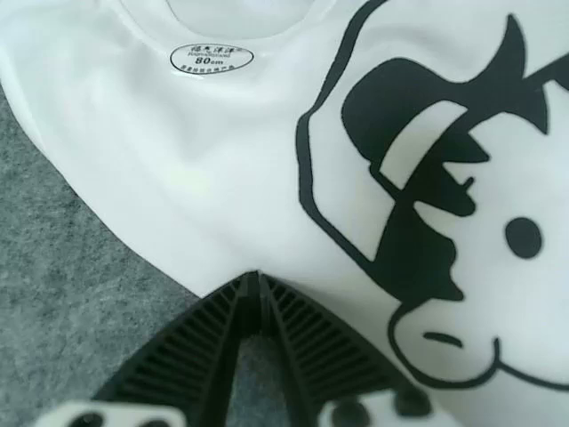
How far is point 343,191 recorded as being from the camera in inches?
5.00

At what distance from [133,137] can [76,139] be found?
26 millimetres

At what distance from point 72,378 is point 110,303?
0.028 meters

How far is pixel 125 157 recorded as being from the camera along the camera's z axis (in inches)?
5.84

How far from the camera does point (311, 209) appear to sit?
0.129 meters

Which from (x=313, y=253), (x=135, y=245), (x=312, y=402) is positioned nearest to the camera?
(x=312, y=402)

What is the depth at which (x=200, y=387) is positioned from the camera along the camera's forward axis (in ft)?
0.275

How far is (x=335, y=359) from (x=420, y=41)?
0.353 ft

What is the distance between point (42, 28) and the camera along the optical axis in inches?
6.60

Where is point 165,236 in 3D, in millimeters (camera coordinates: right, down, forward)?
(-42, 8, 146)

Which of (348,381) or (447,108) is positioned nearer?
(348,381)

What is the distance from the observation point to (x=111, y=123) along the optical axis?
0.494 ft

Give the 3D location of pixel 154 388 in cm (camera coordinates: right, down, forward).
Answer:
(-2.7, 3.6, 8.4)

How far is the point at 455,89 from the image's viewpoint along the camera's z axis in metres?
0.130

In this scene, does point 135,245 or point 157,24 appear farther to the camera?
point 157,24

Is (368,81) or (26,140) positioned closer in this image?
(368,81)

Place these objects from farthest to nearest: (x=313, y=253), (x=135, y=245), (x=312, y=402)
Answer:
(x=135, y=245), (x=313, y=253), (x=312, y=402)

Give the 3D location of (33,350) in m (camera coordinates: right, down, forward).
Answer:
(-0.089, 0.049, 0.143)

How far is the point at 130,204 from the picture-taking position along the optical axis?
5.84 inches

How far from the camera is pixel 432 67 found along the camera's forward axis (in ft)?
0.434

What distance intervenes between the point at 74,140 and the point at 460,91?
140 millimetres

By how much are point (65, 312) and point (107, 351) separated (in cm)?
2.1
